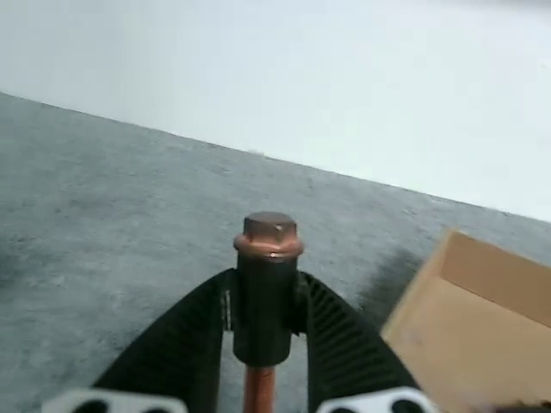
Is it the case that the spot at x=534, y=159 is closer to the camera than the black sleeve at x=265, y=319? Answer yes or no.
No.

